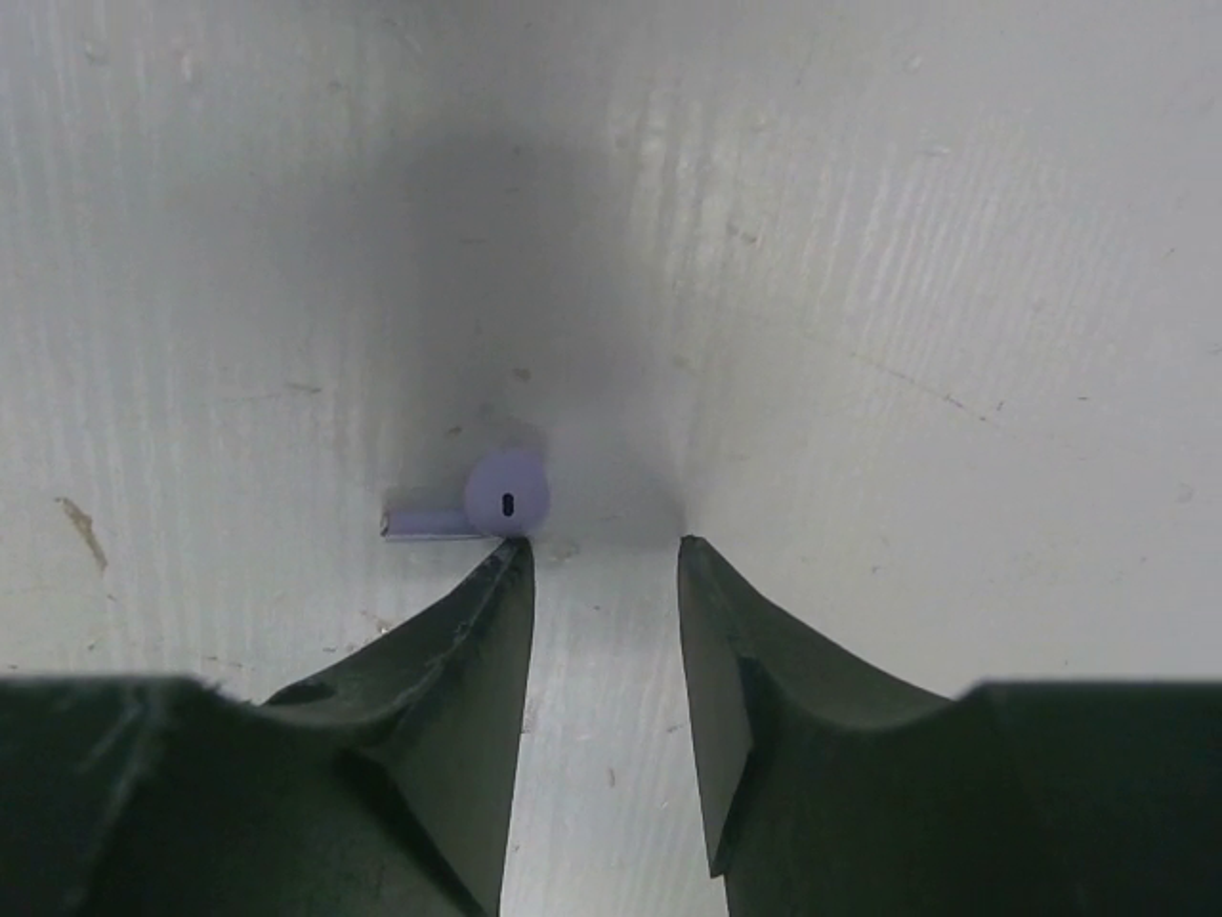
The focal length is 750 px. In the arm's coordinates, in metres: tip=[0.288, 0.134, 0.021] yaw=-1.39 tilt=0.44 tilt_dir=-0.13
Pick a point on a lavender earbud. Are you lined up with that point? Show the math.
Lavender earbud: pixel (506, 497)
Where the gripper would land: (603, 538)
Gap right in the image ≈ -0.019 m
Gap up in the image ≈ 0.012 m
Image right, in the arm's axes = (cos(yaw), sin(yaw)) = (cos(-1.39), sin(-1.39)) = (0.180, -0.984)
Image up, in the arm's axes = (-sin(yaw), cos(yaw)) = (0.984, 0.180)
Move = gap right × image right + gap up × image up = -0.019 × (0.180, -0.984) + 0.012 × (0.984, 0.180) = (0.008, 0.021) m
Goal = tip + move = (0.288, 0.134) + (0.008, 0.021) = (0.296, 0.155) m
Distance to move = √(0.008² + 0.021²) = 0.022 m
Lined up (within 0.02 m)? 0.022 ≥ 0.02, so no
